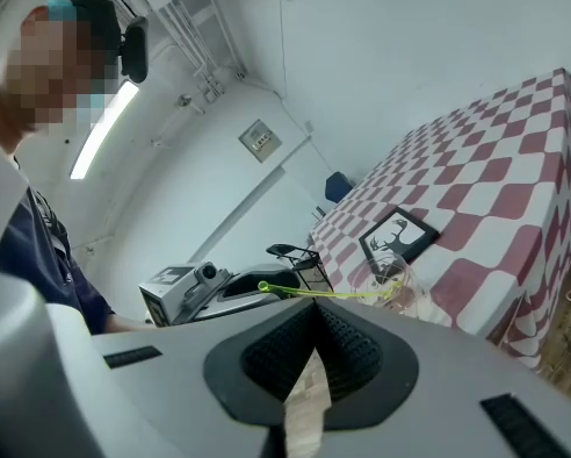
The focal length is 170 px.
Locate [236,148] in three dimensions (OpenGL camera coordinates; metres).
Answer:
(-0.809, 1.249, -2.602)

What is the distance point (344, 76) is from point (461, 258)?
145.1 centimetres

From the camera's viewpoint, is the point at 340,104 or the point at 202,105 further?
the point at 202,105

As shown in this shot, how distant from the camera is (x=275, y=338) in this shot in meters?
0.082

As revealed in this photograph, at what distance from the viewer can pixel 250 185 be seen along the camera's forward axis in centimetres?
272.8

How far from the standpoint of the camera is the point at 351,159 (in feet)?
7.080

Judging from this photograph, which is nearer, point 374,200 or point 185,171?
point 374,200

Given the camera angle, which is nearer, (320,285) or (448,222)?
(448,222)

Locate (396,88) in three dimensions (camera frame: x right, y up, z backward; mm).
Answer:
(639, 839, -724)

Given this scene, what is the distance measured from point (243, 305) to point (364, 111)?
1572 millimetres

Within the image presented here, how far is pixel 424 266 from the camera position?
0.247 meters

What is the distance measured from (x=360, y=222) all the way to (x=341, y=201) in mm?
463

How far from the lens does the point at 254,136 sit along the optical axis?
8.379ft

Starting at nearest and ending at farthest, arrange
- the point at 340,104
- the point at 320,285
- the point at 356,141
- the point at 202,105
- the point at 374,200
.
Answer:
1. the point at 374,200
2. the point at 340,104
3. the point at 356,141
4. the point at 320,285
5. the point at 202,105

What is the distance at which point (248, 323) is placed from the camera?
87 mm

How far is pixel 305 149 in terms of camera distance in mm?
2566

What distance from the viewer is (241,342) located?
2.95 inches

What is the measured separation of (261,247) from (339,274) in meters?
2.539

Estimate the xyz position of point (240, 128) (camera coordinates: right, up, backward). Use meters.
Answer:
(-0.753, 1.563, -2.529)

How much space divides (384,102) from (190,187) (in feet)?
9.552

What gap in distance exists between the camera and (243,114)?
8.113 ft

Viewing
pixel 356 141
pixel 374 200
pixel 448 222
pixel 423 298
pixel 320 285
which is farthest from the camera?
pixel 320 285

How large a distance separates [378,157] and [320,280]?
1621 mm
